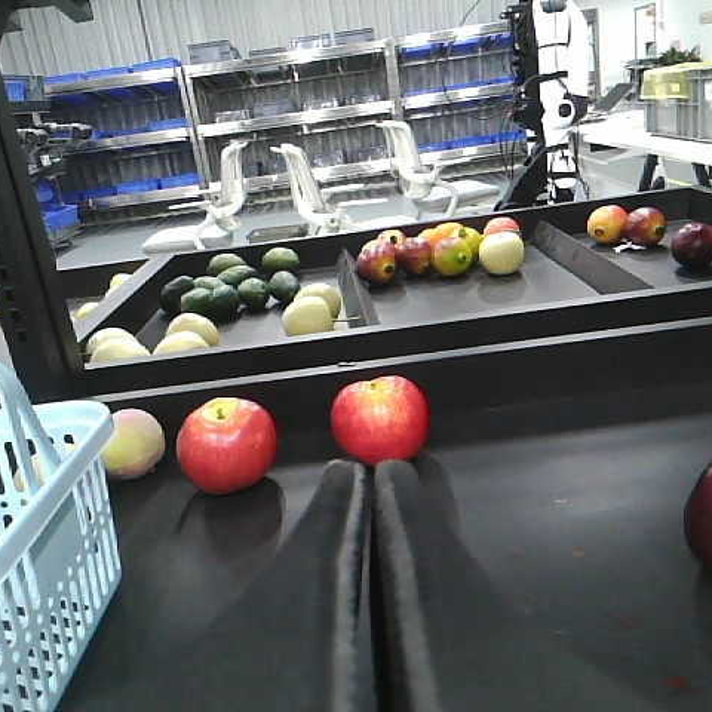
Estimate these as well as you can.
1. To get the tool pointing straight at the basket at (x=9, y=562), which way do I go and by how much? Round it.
Move 19 centimeters to the left and 19 centimeters down to align with the basket at (x=9, y=562).
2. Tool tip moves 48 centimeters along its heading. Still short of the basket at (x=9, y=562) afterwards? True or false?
false
